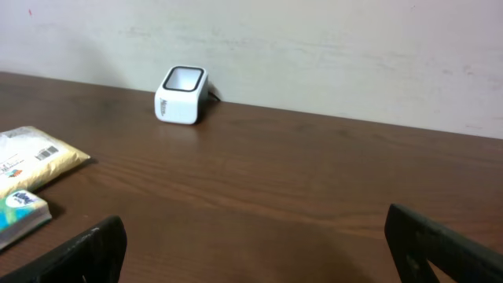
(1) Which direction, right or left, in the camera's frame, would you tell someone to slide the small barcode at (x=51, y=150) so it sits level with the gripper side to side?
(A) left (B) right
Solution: (B) right
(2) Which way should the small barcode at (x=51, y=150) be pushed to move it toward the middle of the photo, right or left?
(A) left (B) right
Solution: (B) right
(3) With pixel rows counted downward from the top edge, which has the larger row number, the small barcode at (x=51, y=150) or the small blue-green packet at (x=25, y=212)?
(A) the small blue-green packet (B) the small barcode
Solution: (A) the small blue-green packet
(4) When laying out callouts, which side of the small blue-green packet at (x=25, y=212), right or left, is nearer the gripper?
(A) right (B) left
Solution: (A) right
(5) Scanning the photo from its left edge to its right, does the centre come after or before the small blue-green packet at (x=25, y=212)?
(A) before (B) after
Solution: (B) after
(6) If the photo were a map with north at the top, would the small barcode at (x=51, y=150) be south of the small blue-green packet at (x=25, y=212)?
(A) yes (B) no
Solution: (B) no
